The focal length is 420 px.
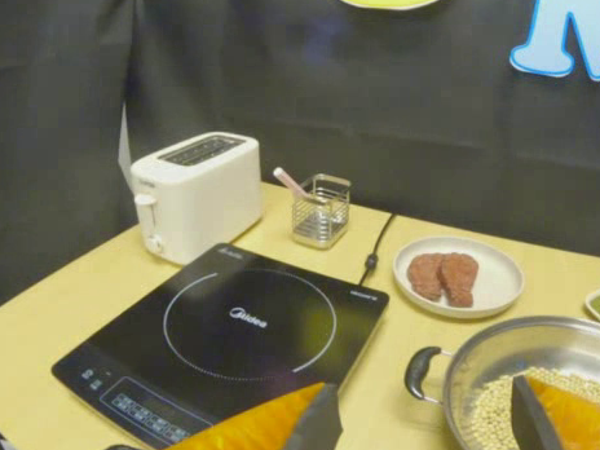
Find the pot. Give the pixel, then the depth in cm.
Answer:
(586,348), 40.5 cm

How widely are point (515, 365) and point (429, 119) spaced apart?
0.552 m

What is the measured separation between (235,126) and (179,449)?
93.8 centimetres

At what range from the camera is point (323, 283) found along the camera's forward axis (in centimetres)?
57.3

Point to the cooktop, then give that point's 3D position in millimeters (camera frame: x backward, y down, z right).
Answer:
[224, 335], at (-474, 147, -97)

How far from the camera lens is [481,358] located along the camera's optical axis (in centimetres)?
41.1

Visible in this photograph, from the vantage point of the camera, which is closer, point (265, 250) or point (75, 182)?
point (265, 250)

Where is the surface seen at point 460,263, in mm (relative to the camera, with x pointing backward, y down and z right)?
(-637, 75, 260)

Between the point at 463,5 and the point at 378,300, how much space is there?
608 millimetres

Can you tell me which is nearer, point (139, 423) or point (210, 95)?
point (139, 423)

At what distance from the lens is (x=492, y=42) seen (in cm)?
62.6

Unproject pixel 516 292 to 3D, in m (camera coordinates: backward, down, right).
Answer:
(-0.563, 0.126, 0.324)

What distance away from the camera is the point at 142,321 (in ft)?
1.590

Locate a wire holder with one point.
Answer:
(321, 210)

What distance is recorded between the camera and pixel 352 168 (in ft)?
2.909

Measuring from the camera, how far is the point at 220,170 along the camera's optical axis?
0.667 metres

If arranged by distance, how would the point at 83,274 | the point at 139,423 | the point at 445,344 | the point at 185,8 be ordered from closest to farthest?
the point at 139,423 < the point at 445,344 < the point at 83,274 < the point at 185,8

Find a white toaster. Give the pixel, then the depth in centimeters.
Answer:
(195, 190), 62.7 centimeters

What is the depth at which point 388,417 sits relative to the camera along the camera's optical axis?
0.408 metres

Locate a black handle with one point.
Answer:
(420, 371)

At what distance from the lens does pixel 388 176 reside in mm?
858

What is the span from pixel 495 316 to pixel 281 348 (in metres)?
0.323
